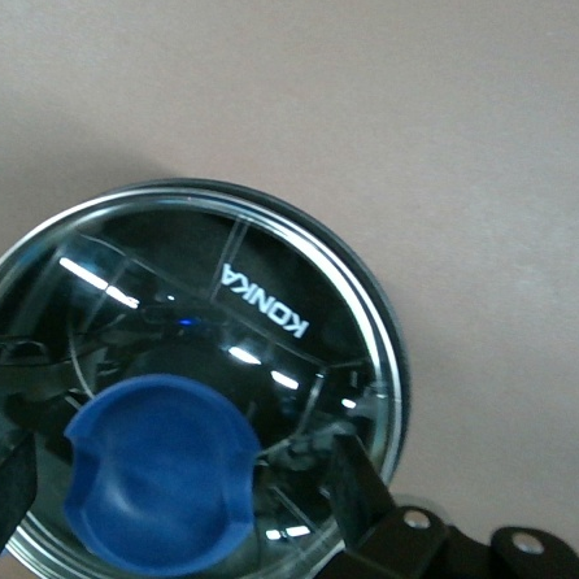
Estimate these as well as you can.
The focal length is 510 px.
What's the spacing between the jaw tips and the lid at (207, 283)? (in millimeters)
71 mm.

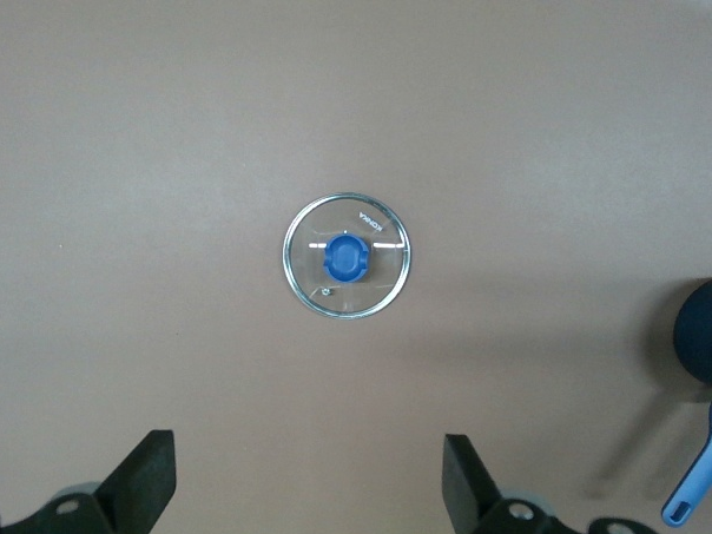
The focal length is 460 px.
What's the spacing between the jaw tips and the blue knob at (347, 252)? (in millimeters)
417 mm.

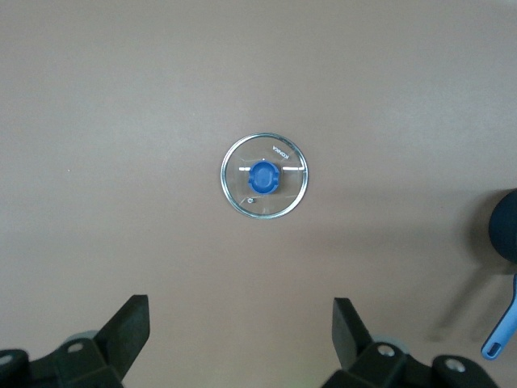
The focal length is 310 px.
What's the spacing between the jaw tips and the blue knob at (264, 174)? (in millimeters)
417 mm.

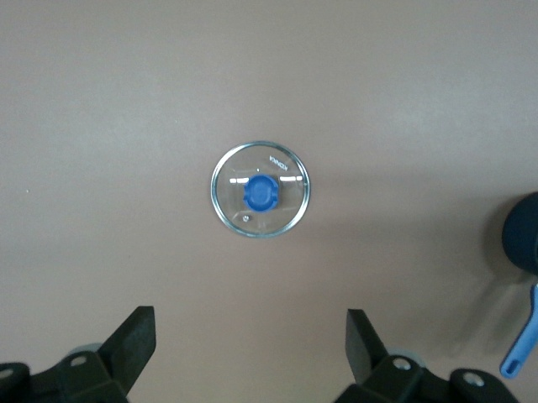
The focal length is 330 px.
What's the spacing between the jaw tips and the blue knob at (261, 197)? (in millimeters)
362 mm.

